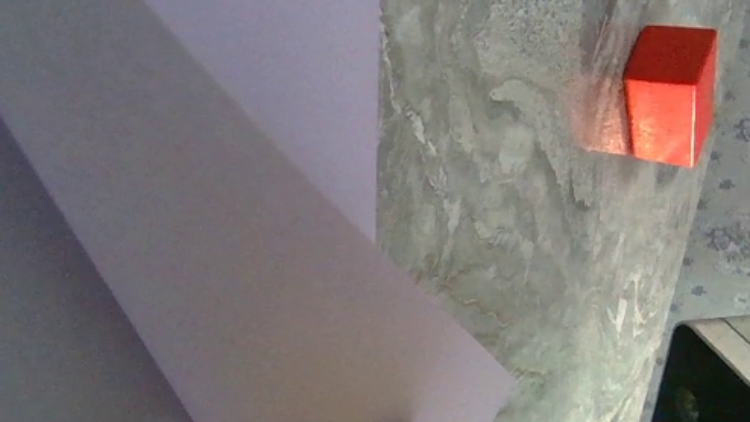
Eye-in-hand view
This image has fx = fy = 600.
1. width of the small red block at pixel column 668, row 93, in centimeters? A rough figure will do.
Looks like 4 cm.
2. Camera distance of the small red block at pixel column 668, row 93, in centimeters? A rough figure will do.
About 25 cm from the camera.
